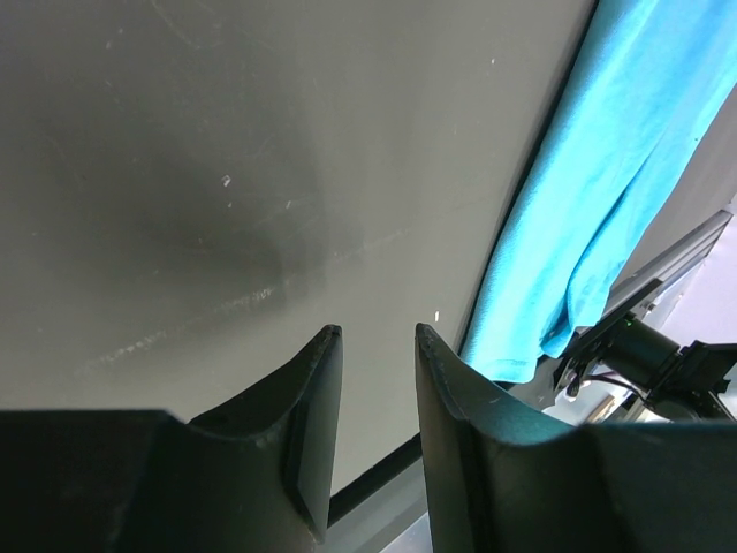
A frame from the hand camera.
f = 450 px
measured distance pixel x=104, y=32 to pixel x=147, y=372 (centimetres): 9.1
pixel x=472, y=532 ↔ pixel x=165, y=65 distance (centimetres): 10.2
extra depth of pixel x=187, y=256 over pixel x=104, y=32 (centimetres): 3.7
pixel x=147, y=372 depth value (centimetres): 13.2
